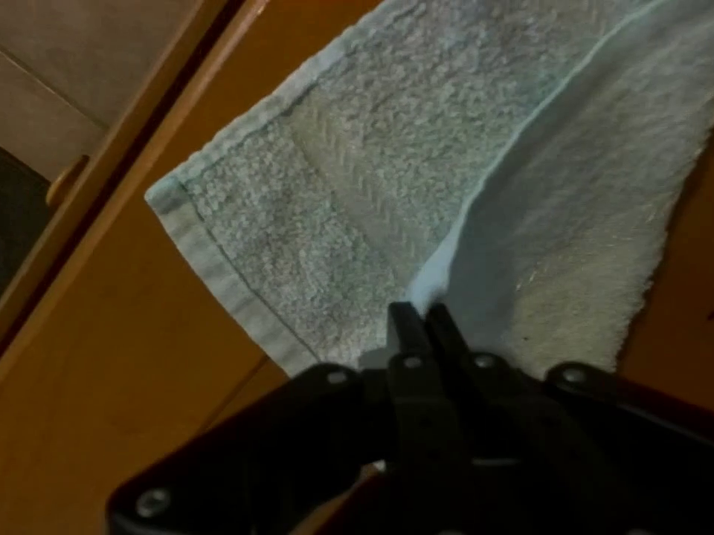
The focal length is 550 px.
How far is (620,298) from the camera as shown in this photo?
22.1 centimetres

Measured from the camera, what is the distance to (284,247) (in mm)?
207

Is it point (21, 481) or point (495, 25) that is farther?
point (21, 481)

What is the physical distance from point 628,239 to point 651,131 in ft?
0.132

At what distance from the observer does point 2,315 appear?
13.16 inches

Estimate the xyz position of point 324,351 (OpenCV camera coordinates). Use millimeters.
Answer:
(-14, 35, 227)

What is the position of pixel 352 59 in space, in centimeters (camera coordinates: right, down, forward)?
(-0.2, -7.0, 18.3)

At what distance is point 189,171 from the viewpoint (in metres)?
0.195

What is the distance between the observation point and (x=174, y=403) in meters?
0.235

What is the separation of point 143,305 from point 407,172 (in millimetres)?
117

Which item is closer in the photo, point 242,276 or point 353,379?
point 353,379

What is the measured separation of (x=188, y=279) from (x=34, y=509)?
5.84 inches

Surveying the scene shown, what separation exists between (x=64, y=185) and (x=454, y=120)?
0.292 m

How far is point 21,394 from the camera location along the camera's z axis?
0.751 ft

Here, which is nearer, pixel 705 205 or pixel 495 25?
pixel 495 25

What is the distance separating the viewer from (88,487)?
0.250 meters

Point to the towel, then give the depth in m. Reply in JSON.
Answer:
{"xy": [460, 171], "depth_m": 0.200}

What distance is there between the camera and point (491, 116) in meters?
0.193
